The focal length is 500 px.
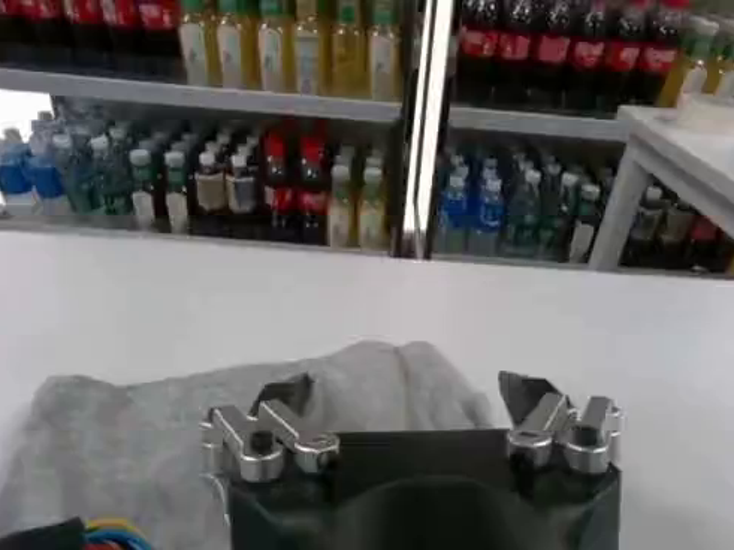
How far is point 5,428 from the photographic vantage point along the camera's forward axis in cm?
20.3

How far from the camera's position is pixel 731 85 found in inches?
36.90

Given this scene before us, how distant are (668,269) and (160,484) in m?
1.227

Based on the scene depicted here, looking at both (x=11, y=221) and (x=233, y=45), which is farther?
(x=11, y=221)

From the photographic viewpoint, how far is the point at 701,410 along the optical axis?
0.748 feet

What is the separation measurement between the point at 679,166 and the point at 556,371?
582mm

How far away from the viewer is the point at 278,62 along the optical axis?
38.41 inches

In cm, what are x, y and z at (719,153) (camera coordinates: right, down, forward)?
(45.9, -15.8, 61.4)

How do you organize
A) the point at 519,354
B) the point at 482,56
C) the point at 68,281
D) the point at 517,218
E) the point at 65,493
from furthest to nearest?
the point at 517,218 > the point at 482,56 > the point at 68,281 > the point at 519,354 > the point at 65,493

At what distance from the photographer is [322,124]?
118.0 centimetres

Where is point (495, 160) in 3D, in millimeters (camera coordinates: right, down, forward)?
(306, -270, 1158)

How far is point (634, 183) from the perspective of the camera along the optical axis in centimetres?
84.3

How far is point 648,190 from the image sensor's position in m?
1.079

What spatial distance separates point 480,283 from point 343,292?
9.0 cm

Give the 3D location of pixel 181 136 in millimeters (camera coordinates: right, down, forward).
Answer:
(-434, -325, 1195)

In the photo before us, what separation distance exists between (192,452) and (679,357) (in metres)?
0.251

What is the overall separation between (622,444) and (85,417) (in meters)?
0.229

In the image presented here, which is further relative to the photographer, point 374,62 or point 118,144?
point 118,144

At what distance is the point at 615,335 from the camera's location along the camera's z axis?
27.5 centimetres

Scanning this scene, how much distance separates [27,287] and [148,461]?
0.502 feet

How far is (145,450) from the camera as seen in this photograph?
19.6 cm

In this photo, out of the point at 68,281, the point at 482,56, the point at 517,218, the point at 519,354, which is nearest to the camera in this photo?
the point at 519,354

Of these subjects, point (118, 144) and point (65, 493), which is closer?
point (65, 493)
